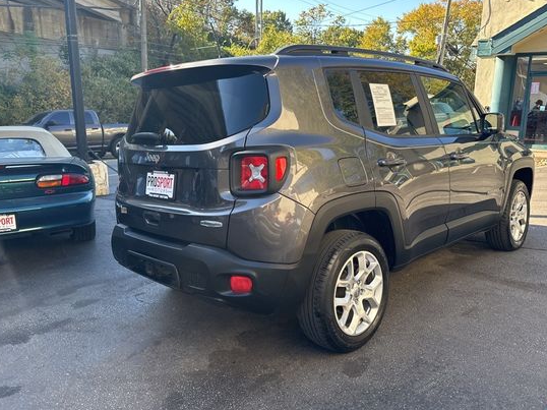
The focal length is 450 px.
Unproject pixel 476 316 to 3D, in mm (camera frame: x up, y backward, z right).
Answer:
(-883, -3582, 1603)

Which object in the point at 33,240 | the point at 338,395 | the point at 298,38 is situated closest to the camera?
the point at 338,395

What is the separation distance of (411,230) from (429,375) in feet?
3.65

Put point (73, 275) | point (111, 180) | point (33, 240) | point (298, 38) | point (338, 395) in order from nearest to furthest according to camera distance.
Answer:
point (338, 395) → point (73, 275) → point (33, 240) → point (111, 180) → point (298, 38)

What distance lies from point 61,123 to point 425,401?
1521cm

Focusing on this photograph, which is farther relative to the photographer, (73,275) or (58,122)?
(58,122)

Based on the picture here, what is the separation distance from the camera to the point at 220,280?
8.87 ft

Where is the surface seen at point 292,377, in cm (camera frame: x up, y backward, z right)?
(-107, -282, 12)

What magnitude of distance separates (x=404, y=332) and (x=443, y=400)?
0.80m

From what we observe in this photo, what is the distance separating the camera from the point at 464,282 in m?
4.29

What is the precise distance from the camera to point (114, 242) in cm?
344

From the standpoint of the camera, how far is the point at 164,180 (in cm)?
304

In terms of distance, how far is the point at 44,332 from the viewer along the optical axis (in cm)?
346

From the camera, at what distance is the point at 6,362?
120 inches

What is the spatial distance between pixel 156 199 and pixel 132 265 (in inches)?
21.3

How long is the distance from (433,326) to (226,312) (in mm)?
1625

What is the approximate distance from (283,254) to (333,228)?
0.62 meters

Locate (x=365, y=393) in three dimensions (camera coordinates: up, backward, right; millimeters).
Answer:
(-1098, -2661, 537)

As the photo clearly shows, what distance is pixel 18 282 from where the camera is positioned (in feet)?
14.7

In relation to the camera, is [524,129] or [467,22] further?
[467,22]

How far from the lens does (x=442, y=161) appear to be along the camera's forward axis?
3.78 meters

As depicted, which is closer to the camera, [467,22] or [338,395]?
[338,395]

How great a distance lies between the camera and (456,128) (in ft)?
13.8
